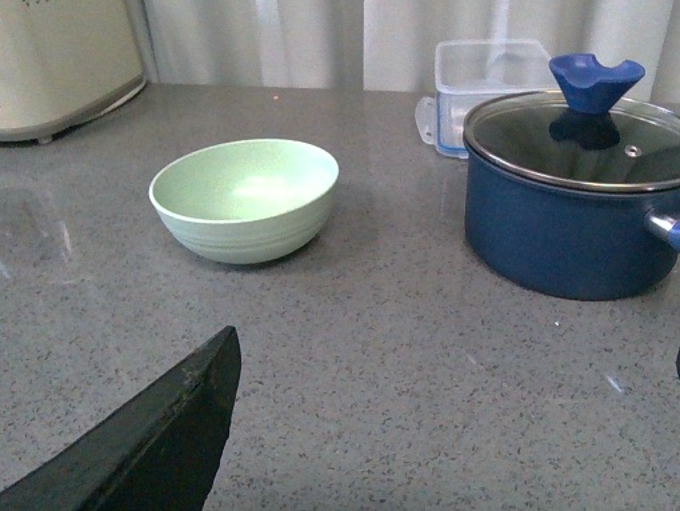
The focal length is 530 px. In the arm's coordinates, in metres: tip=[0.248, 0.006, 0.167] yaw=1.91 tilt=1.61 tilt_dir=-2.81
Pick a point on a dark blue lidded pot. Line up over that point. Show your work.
Dark blue lidded pot: pixel (586, 196)
Spot straight below the gripper: below the image
Offset right in the image ≈ 0.094 m
Offset up in the image ≈ 0.198 m
Image right, in the arm's axes = (cos(yaw), sin(yaw)) = (cos(1.91), sin(1.91)) = (-0.333, 0.943)
Image up, in the arm's axes = (-sin(yaw), cos(yaw)) = (-0.943, -0.333)
Move = offset right * image right + offset up * image up = 0.094 * (-0.333, 0.943) + 0.198 * (-0.943, -0.333) = (-0.218, 0.023) m
Target = tip + move = (0.248, 0.006) + (-0.218, 0.023) = (0.030, 0.029) m
Length of the move = sqrt((-0.218)^2 + 0.023^2) = 0.219 m
Lined up before the move (within 0.02 m)? 0.219 >= 0.02, so no
